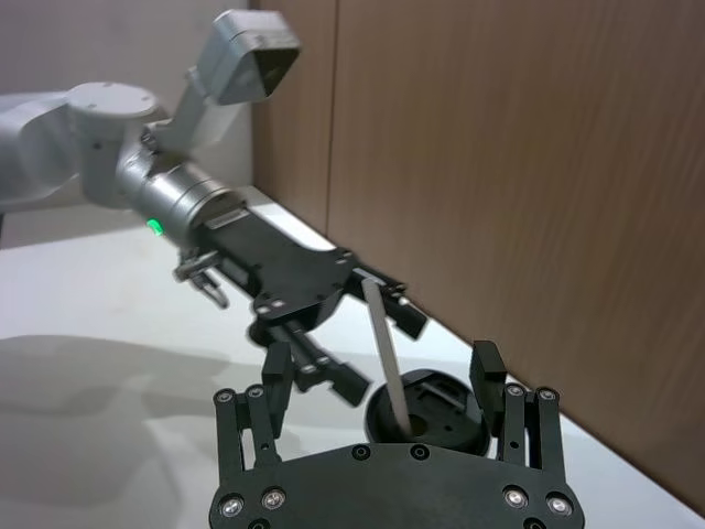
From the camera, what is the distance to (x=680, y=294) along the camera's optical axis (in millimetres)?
340

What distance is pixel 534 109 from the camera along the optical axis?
0.413m

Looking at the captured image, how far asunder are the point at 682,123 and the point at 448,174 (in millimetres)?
246

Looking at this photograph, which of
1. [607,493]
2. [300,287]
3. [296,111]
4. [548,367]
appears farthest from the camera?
[296,111]

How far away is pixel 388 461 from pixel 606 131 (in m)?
0.362

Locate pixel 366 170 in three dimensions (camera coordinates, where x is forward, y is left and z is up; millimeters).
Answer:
(673, -20, 144)

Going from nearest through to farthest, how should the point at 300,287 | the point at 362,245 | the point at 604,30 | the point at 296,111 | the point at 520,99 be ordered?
the point at 300,287 → the point at 604,30 → the point at 520,99 → the point at 362,245 → the point at 296,111

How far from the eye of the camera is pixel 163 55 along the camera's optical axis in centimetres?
86.7

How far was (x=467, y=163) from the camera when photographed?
1.639 feet

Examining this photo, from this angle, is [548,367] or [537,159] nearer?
[537,159]

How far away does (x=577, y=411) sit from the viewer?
0.443m

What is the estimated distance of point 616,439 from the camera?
413mm

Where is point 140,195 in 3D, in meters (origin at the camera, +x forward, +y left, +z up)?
(0.303, 0.149, 0.048)

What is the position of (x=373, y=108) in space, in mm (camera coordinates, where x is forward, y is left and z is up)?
(625, -30, 224)

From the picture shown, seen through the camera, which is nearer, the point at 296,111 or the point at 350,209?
the point at 350,209

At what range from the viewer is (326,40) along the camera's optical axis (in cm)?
69.5

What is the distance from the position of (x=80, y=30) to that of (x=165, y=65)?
0.150 m

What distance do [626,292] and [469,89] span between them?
10.31 inches

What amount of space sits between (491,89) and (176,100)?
2.354 feet

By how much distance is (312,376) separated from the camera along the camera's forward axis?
0.756 ft

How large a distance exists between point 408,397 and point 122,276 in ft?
1.633

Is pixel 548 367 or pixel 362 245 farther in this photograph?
pixel 362 245

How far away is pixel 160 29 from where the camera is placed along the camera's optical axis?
0.844 m
